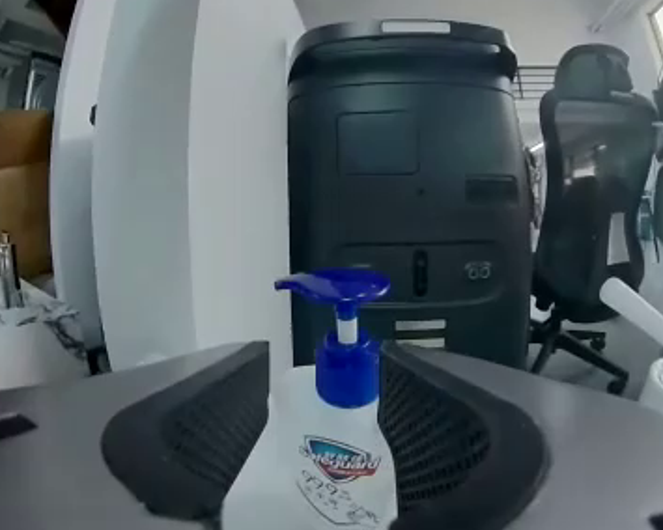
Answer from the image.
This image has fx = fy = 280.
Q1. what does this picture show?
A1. A gripper's black fingers are on either side of a white Safeguard pump bottle with a blue top, with a big black cabinet-like unit and an office chair behind it.

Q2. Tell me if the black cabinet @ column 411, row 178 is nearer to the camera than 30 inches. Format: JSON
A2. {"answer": true}

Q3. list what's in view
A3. A pump bottle, two black gripper fingers, a large black machine or cabinet, black mesh office chairs, white panels and a grey surface.

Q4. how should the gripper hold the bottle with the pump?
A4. By the body, upright, without pressing the pump.

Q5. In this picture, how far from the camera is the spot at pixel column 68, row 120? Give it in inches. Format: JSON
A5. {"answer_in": 28.2}

